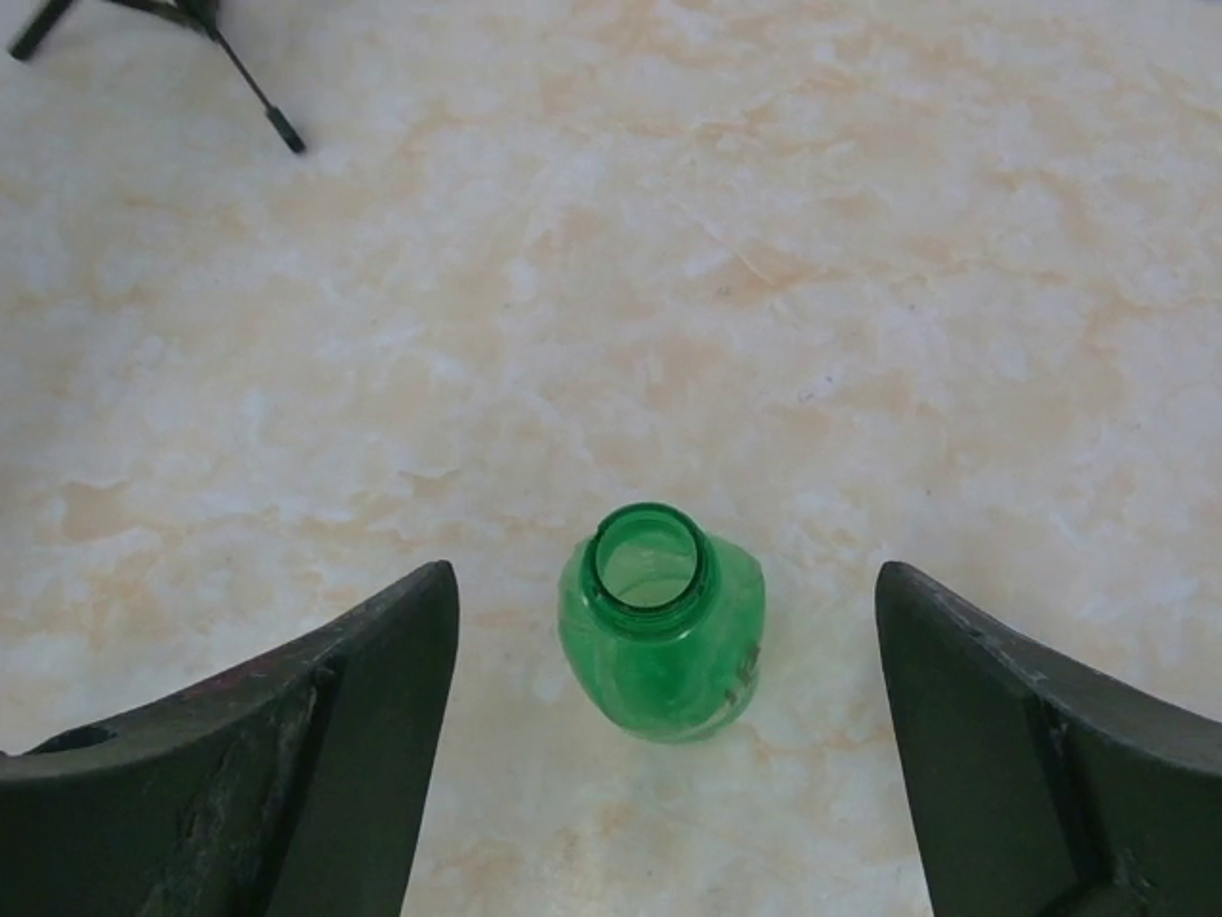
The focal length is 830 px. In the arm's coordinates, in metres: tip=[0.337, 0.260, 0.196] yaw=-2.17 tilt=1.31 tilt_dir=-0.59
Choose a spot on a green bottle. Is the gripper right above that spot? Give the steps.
Green bottle: pixel (657, 581)
Where the gripper would land: (676, 630)
Offset right in the picture ≈ -0.005 m
Offset up in the picture ≈ 0.010 m
Picture right, in the arm's axes = (cos(yaw), sin(yaw)) = (cos(-2.17), sin(-2.17)) = (-0.564, -0.826)
Picture up, in the arm's axes = (-sin(yaw), cos(yaw)) = (0.826, -0.564)
Move = offset right · picture right + offset up · picture up = -0.005 · (-0.564, -0.826) + 0.010 · (0.826, -0.564) = (0.011, -0.002) m
Target = tip + move = (0.337, 0.260) + (0.011, -0.002) = (0.348, 0.258) m
Distance to move = √(0.011² + (-0.002)²) = 0.011 m
Lined up (within 0.02 m)? 0.011 < 0.02, so yes
